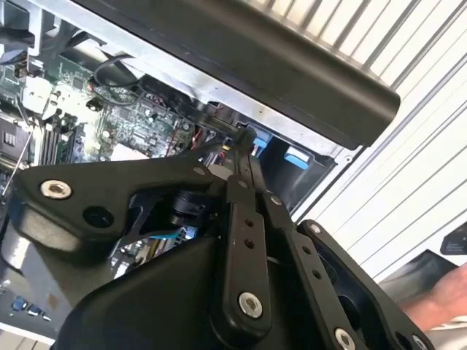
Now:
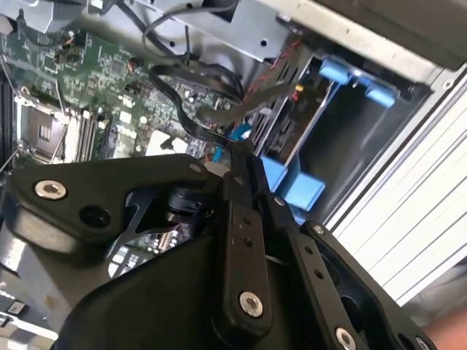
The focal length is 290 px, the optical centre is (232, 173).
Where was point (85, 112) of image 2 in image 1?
[48, 125]
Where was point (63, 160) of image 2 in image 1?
[29, 164]
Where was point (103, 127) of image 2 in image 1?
[66, 139]
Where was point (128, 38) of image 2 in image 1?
[90, 56]
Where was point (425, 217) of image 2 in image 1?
[368, 230]
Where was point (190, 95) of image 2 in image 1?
[150, 113]
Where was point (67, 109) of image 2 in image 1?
[31, 118]
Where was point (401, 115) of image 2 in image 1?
[319, 172]
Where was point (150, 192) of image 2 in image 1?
on the gripper
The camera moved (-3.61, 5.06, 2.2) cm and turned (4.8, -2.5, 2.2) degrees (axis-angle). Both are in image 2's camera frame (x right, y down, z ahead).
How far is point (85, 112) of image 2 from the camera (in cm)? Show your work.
Same point in image 1: (48, 125)
Lens distortion: small
Corrected for the turn = (48, 125) rotated by (-4.8, 2.5, -2.2) degrees = (66, 157)
Parallax in y = 157 - 112 = 45 px
Pixels from centre = 157 - 173 = -16 px
Depth = (focal length * move down - pixels from centre * move ahead) / parallax = (290 * 5.06 - (-16) * 2.2) / 45 = (1467.4 - (-35.2)) / 45 = 1502.6 / 45 = 33.4 cm
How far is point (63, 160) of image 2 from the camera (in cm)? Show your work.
Same point in image 1: (29, 164)
Lens distortion: small
Corrected for the turn = (29, 164) rotated by (-4.8, 2.5, -2.2) degrees = (47, 196)
Parallax in y = 196 - 160 = 36 px
Pixels from centre = 196 - 173 = 23 px
Depth = (focal length * move down - pixels from centre * move ahead) / parallax = (290 * 5.06 - 23 * 2.2) / 36 = (1467.4 - 50.6) / 36 = 1416.8 / 36 = 39.4 cm
